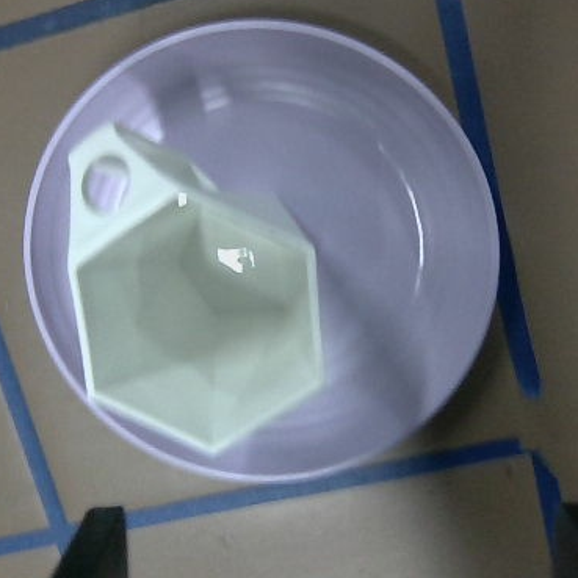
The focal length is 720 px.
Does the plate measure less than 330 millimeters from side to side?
Yes.
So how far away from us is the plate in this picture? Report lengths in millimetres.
About 309 millimeters.
